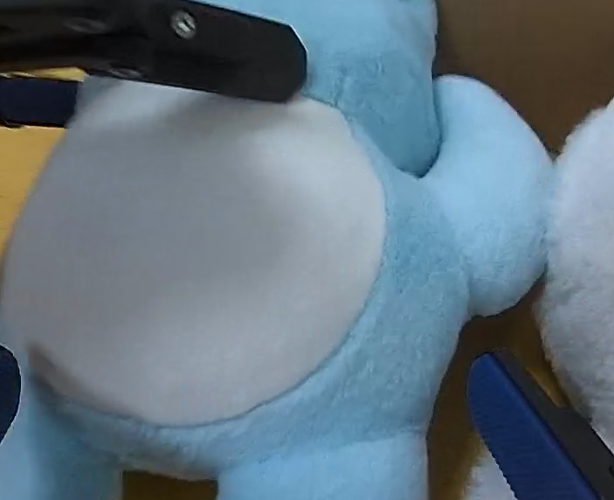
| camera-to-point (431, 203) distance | 5 inches |
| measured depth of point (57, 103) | 7 inches |
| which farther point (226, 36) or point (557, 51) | Point (557, 51) |
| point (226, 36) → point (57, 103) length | 4 inches |
